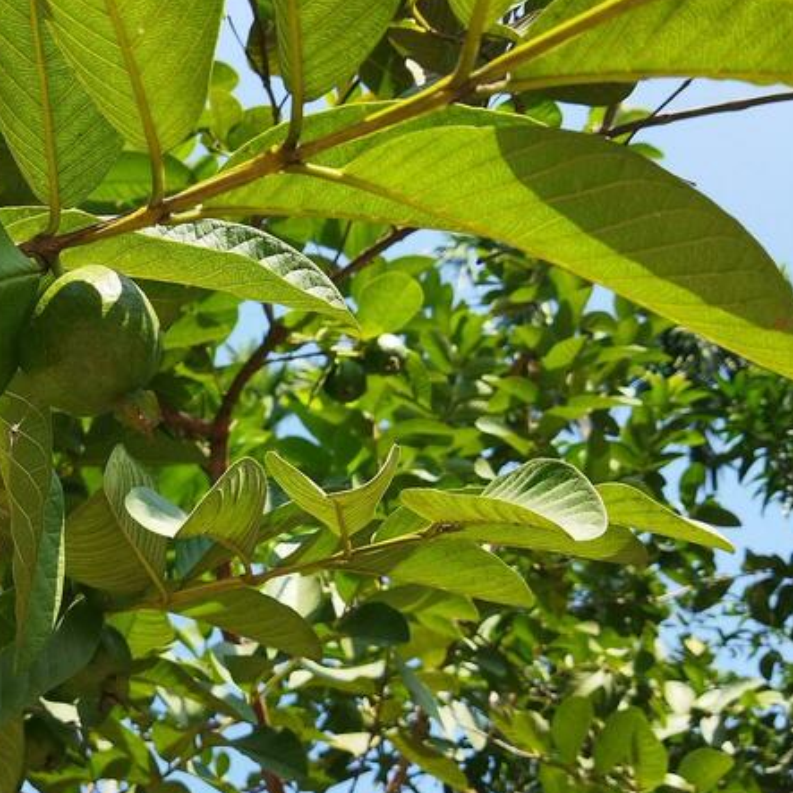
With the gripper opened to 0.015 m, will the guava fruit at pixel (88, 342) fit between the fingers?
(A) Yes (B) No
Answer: B
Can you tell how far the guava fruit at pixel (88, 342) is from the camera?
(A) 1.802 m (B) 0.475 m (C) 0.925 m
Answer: B
